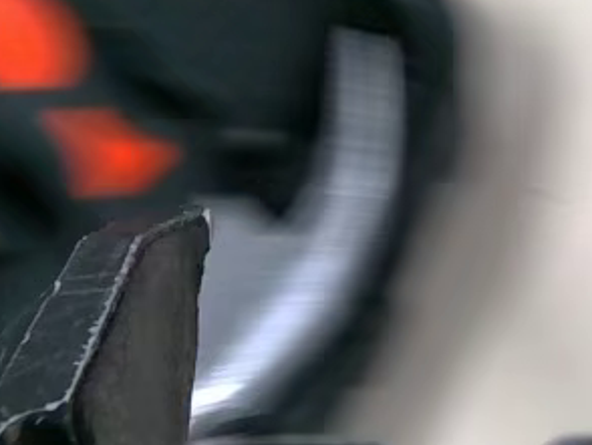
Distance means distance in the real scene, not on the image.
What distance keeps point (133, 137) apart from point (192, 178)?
0.017m

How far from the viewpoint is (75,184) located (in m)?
0.175

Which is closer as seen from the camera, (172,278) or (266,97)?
(172,278)

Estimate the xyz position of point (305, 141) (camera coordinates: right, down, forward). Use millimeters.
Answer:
(2, -17, 165)

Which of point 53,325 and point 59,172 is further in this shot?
point 59,172

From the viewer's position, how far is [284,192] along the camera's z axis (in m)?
0.162

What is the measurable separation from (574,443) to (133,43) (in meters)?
0.153

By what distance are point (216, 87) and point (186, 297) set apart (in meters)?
0.091

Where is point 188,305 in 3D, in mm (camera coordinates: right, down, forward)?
(-12, 9, 94)

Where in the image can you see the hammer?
(319,238)

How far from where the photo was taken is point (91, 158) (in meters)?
0.177

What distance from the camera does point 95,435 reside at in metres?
0.063

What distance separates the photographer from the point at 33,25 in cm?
19.5

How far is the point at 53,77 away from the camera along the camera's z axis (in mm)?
187

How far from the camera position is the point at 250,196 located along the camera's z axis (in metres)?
0.165

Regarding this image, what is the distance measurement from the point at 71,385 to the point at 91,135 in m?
0.124

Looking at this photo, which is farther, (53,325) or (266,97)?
(266,97)

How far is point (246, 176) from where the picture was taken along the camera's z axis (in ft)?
0.546
